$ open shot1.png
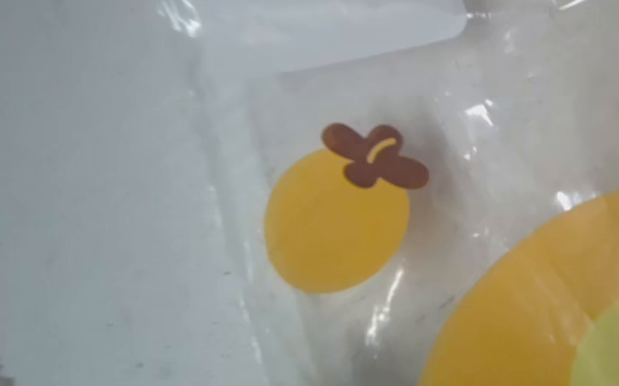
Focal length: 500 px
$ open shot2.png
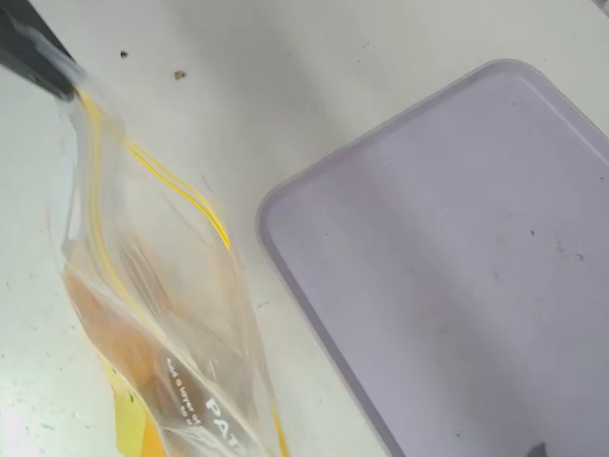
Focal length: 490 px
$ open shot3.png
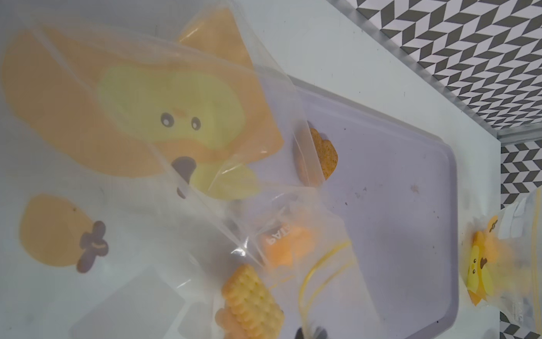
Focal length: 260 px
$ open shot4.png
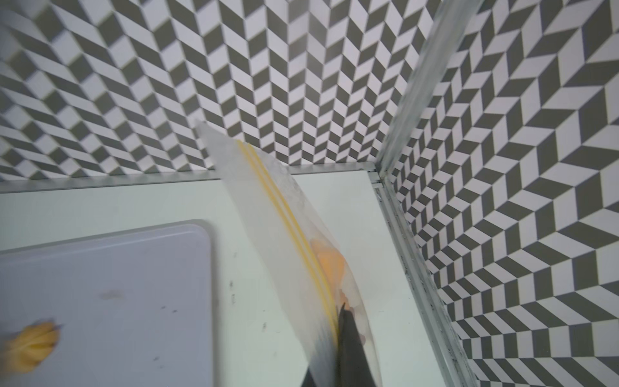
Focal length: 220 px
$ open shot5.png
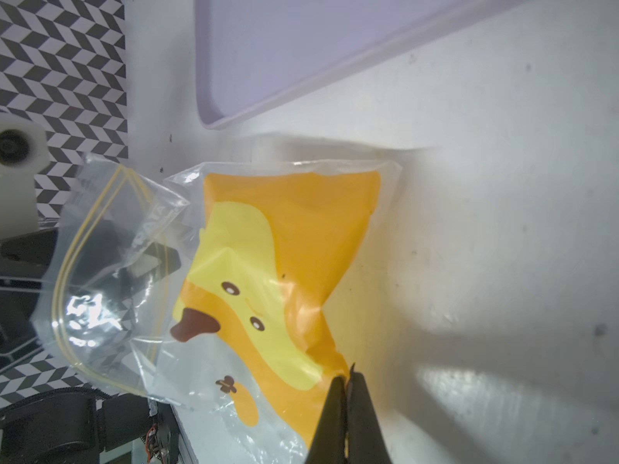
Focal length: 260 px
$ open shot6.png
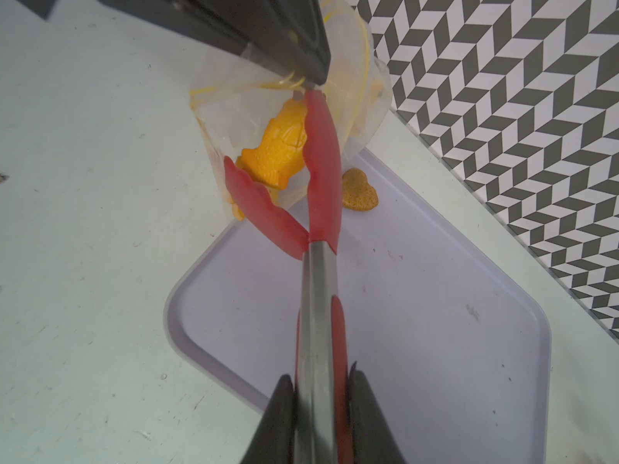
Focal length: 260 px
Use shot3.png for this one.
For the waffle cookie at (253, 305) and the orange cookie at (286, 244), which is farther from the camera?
The orange cookie.
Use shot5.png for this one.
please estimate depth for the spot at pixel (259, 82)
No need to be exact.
6 in from the camera.
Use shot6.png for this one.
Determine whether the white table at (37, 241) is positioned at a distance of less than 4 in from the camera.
no
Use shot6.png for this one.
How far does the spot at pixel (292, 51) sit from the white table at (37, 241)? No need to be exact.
Approximately 8 in.
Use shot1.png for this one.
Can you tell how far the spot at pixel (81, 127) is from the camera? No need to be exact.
It's roughly 6 in from the lens.
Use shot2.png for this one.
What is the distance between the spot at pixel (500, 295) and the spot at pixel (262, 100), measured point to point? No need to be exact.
I get 9 in.
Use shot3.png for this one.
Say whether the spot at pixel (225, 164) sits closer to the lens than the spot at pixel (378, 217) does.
yes
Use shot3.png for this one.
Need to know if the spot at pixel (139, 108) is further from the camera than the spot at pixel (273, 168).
no
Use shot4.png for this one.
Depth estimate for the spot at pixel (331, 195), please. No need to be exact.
Around 16 in.
